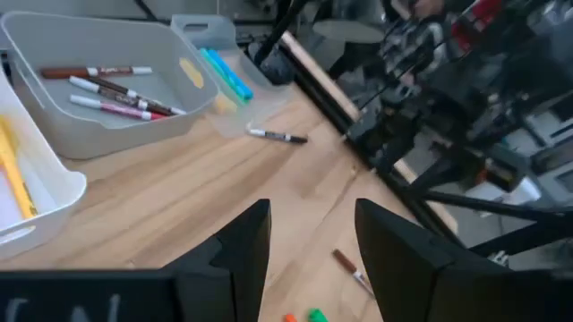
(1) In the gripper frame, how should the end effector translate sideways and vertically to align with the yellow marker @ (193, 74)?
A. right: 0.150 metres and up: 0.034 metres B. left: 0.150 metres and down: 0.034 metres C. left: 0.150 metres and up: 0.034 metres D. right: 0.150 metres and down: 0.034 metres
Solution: C
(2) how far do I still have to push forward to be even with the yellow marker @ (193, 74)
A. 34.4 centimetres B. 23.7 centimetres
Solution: A
